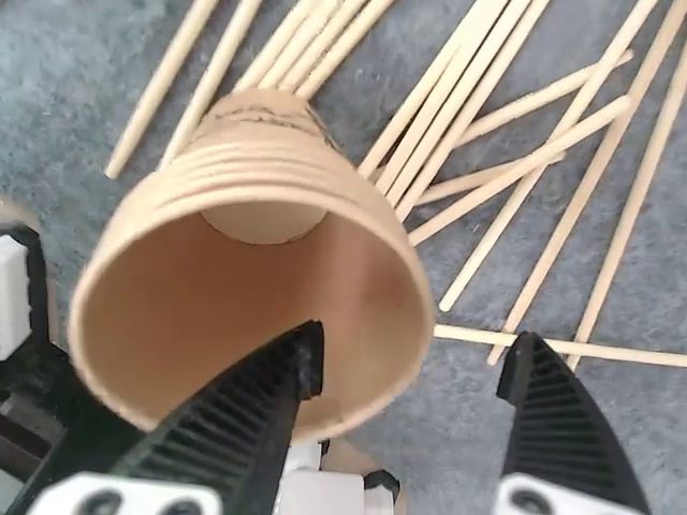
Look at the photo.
Prompt: Depth to point <551, 337>, please.
(A) 0.235m
(B) 0.125m
Response: (A) 0.235m

Prompt: Which is further into the scene, point <607, 439> or point <593, 185>?
(A) point <593, 185>
(B) point <607, 439>
Response: (A) point <593, 185>

Prompt: Point <589, 57> — depth?
(A) 0.180m
(B) 0.101m
Response: (A) 0.180m

Prompt: Which is farther away in this picture, point <172, 19> or point <514, 355>?
(A) point <514, 355>
(B) point <172, 19>
Response: (B) point <172, 19>

Prompt: the depth at point <144, 114>?
(A) 0.283m
(B) 0.434m
(C) 0.185m
Response: (C) 0.185m

